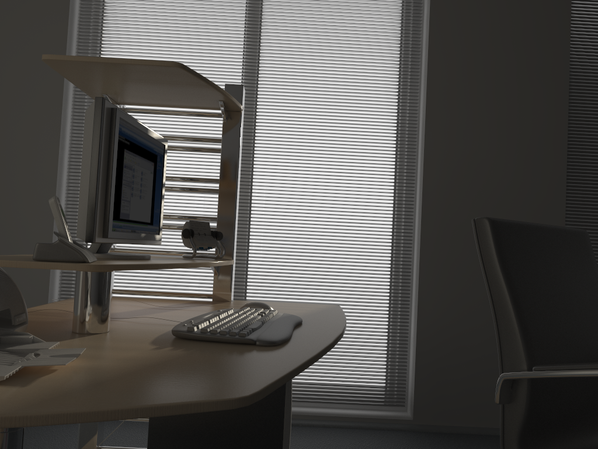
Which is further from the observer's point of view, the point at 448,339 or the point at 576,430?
the point at 448,339

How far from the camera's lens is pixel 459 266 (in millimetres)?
2843

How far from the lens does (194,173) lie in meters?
3.03

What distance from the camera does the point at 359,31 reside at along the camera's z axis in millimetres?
2976

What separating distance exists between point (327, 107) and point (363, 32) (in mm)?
468

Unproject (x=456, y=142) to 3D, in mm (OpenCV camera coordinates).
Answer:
(873, -455, 2873)

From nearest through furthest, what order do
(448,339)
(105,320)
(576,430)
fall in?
(105,320) → (576,430) → (448,339)

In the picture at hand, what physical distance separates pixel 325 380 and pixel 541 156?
1.73 metres

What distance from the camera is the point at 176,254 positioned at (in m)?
1.99

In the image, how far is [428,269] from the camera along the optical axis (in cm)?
284

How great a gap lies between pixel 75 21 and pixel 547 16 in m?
2.67

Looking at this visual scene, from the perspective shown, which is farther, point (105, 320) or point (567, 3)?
point (567, 3)

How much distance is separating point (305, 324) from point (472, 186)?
5.75ft

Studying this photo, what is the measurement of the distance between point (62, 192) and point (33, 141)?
31 centimetres

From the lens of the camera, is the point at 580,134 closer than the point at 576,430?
No

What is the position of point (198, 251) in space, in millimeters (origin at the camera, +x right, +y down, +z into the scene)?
(-560, 148, 2878)

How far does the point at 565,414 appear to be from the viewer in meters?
1.24

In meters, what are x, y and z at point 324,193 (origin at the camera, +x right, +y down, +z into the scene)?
(0.14, -0.18, 2.91)

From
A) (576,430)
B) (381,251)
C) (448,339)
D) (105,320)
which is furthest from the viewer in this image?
(381,251)

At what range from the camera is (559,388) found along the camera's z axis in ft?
3.94

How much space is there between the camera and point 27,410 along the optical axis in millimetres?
638

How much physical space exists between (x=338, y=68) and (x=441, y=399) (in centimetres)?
193

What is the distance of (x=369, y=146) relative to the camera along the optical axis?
295cm
